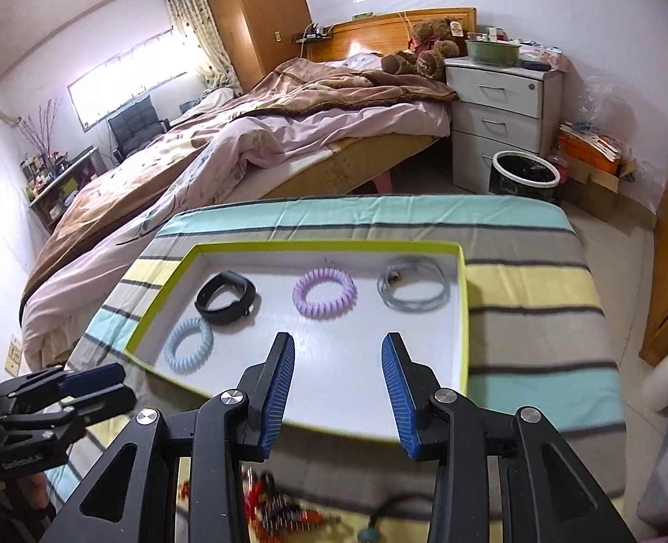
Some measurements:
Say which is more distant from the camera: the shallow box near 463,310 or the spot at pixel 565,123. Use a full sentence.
Of the shallow box near 463,310 and the spot at pixel 565,123, the more remote from the camera is the spot at pixel 565,123.
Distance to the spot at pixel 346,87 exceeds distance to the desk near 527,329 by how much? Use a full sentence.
Measured from the camera, the spot at pixel 346,87 sits behind the desk near 527,329 by 863 millimetres.
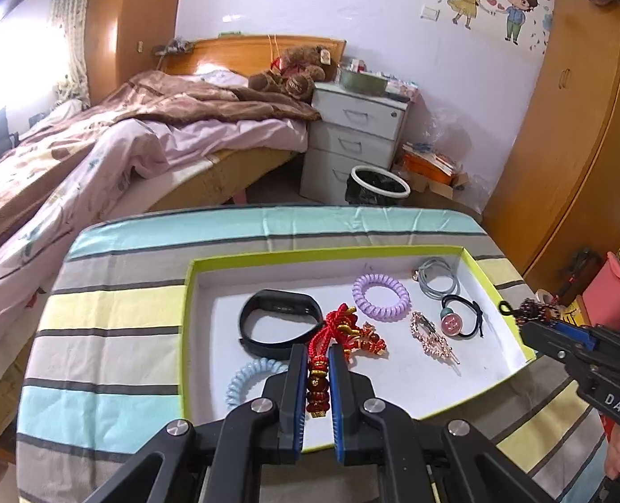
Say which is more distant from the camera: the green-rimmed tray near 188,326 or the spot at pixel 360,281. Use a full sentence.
Of the green-rimmed tray near 188,326 and the spot at pixel 360,281, the more remote from the camera is the spot at pixel 360,281.
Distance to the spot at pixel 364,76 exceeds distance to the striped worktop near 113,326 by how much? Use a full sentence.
Measured from the camera, the spot at pixel 364,76 sits behind the striped worktop near 113,326 by 760 millimetres.
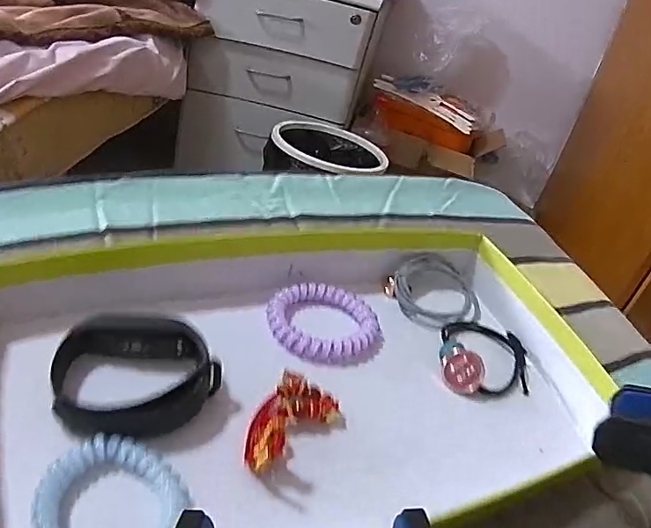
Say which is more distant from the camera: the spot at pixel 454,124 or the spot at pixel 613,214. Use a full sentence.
Of the spot at pixel 454,124 and the spot at pixel 613,214, the more remote from the camera is the spot at pixel 454,124.
